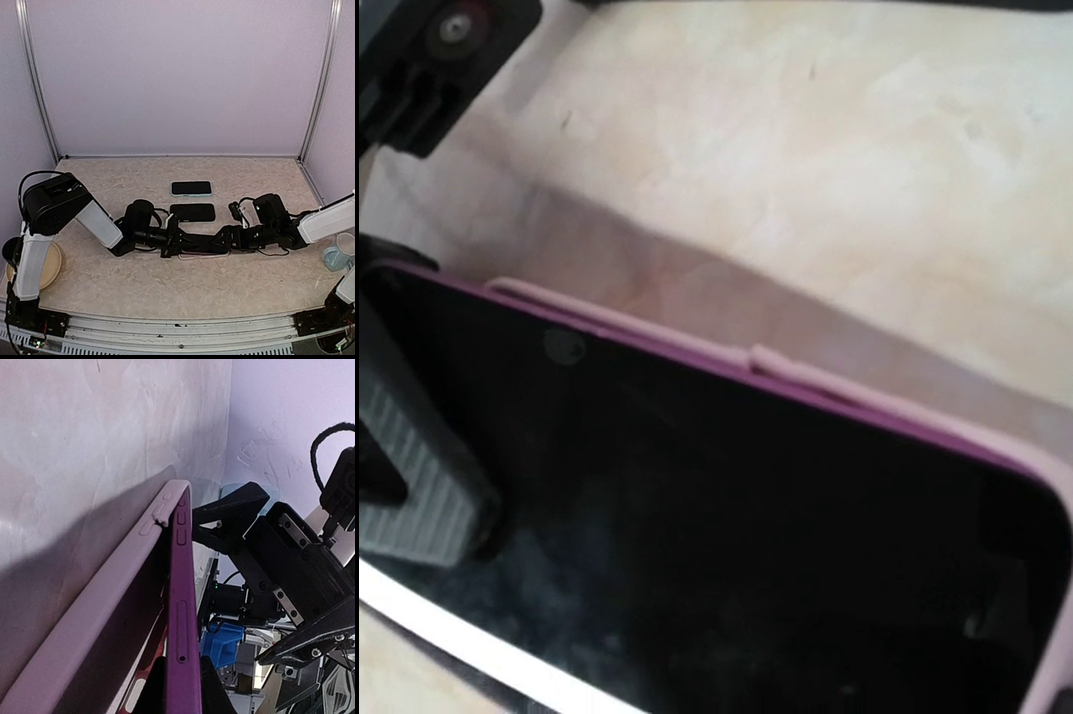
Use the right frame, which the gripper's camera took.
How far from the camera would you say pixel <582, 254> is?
The depth is 0.175 m.
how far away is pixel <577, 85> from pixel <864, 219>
Best guess: 0.096 m.
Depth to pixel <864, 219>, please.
Around 0.129 m.
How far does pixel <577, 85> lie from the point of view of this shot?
0.187 m.
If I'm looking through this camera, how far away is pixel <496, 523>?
That's 0.128 m.
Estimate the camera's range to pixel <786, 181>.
Somewhere near 0.140 m.
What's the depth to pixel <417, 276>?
0.141 m.
